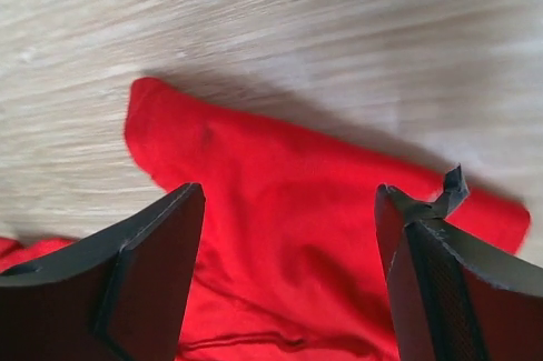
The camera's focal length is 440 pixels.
From the wrist camera view, how far is the red cloth at [287, 326] from the fingertips? Measure in meters. Answer in JSON.
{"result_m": 0.133}
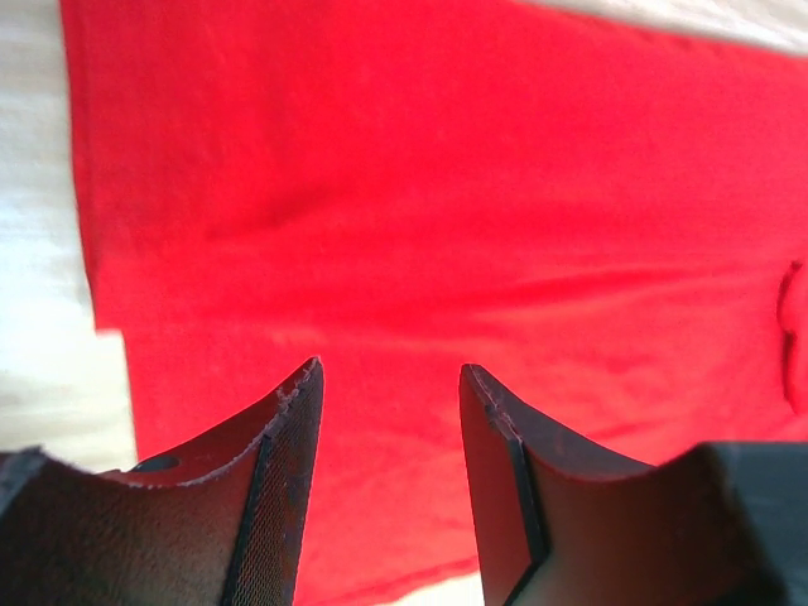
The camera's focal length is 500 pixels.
From the wrist camera view, how far is the red cloth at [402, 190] from the fingertips? Measure in meters. Answer in JSON.
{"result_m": 0.078}
